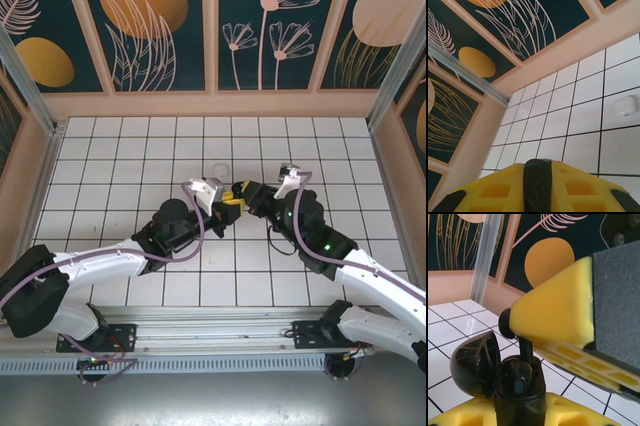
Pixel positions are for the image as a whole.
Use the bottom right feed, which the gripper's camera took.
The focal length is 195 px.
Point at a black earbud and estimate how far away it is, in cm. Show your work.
Location: (505, 320)
Edge pixels: (503, 311), (508, 338)
Span in pixels = sqrt((508 - 503)^2 + (338 - 311)^2) = 27 px
Real span ≈ 1.3 cm
Depth = focal length * real span / span in pixels = 195 * 1.3 / 27 = 9.4 cm
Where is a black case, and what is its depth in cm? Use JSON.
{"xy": [519, 403], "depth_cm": 6.6}
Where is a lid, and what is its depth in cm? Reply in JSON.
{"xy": [473, 365], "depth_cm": 6.9}
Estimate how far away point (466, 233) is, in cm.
64.8
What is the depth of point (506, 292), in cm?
75.4
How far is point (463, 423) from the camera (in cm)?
6.9
